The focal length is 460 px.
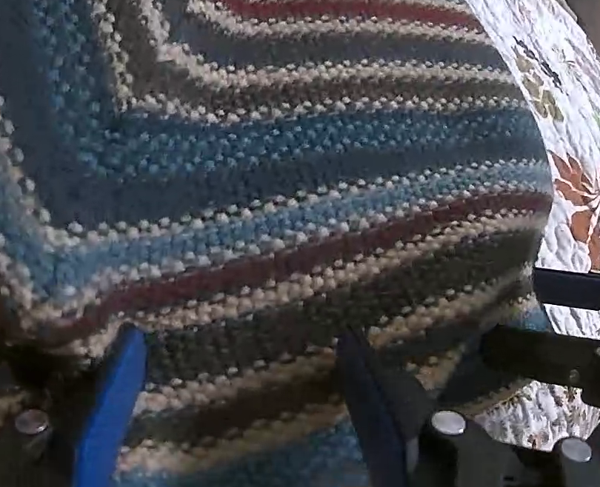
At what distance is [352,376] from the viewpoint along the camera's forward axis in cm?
10.4

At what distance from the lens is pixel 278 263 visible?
0.394 ft

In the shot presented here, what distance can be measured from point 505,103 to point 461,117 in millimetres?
35

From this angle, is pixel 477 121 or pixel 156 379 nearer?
pixel 156 379

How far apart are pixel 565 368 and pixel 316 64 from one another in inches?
5.46

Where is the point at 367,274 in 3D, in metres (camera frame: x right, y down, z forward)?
(0.020, 0.009, 0.132)

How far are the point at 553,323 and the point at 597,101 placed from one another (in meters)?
0.452

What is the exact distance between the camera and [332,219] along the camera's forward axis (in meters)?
0.129

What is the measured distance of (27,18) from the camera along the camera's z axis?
8.8cm

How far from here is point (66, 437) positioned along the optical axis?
6.9 centimetres

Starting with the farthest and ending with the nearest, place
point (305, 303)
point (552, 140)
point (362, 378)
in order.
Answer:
point (552, 140) → point (305, 303) → point (362, 378)

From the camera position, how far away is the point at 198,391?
106 mm

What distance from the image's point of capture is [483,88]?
18.5cm

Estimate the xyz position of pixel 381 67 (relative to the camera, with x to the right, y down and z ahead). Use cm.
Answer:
(3.2, -6.6, 16.3)

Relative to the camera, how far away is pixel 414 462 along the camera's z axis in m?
0.073

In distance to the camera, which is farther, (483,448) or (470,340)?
(470,340)

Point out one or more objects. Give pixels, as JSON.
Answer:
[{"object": "knitted garment", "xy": [224, 126]}]

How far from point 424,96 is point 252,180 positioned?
0.088 metres
